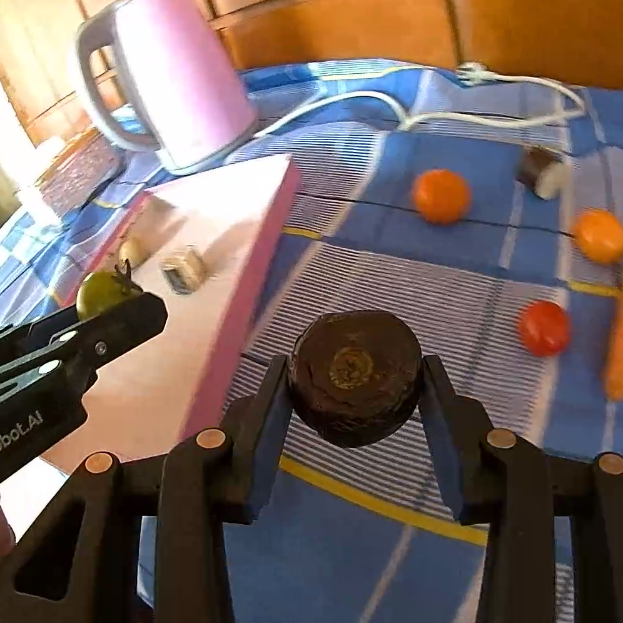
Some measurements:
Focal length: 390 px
Input: With the gripper camera fixed, should the pink kettle located at x=183, y=89 be shifted right or left to centre it horizontally?
Output: right
Input: If the red tomato located at x=545, y=326 stays put, which way does the pink kettle located at x=183, y=89 go to reach it, right or left?
Output: right
Input: camera frame: the location of the dark brown cut beet located at x=354, y=368 relative to the pink kettle located at x=183, y=89, as left/right, up/down, forward/back distances?
Output: right by 195 millimetres, down by 227 millimetres, back by 274 millimetres
Input: To put the pink kettle located at x=183, y=89 at the red tomato located at x=545, y=326, which way in the frame must it move? Answer with up or down.
Output: down
Input: i need to know: does the red tomato located at x=545, y=326 go farther from the camera or closer to the camera when it's moved to the pink kettle located at x=183, y=89?
Output: farther
Input: Fingers open to 50 millimetres. Is the dark brown cut beet located at x=354, y=368 too wide for them? Reply YES or NO.
Output: NO
